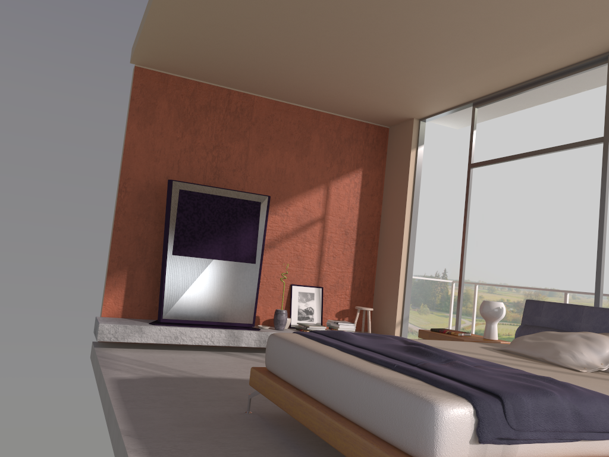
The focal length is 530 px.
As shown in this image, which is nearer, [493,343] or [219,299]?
[493,343]

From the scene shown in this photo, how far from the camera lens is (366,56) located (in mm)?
5198

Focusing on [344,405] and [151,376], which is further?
[151,376]

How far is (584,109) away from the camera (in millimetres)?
22243

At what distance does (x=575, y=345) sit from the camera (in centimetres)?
339

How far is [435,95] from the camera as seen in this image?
606 centimetres

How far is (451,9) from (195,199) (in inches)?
128

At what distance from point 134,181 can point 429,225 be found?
18880mm

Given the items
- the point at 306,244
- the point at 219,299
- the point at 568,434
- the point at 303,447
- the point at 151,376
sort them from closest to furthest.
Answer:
the point at 568,434, the point at 303,447, the point at 151,376, the point at 219,299, the point at 306,244

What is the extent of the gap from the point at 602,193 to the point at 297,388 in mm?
3168

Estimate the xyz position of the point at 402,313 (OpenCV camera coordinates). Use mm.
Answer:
(1266, 1090, 6785)

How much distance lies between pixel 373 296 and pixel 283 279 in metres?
1.36

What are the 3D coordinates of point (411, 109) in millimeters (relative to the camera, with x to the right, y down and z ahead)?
(1347, -1496, 6619)

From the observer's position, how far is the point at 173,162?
6214mm

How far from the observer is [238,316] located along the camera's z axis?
19.6 feet

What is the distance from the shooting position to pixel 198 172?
6.34m

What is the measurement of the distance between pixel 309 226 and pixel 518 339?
3.55 meters

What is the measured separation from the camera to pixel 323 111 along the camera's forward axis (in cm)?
706

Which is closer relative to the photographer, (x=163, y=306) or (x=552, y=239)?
(x=163, y=306)

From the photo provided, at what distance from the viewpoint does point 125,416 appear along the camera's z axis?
10.6 ft

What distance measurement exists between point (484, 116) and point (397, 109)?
1.08m

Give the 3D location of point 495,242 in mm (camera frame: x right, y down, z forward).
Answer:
(8183, 598, 22571)

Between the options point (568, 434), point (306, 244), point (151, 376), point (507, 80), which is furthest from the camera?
point (306, 244)
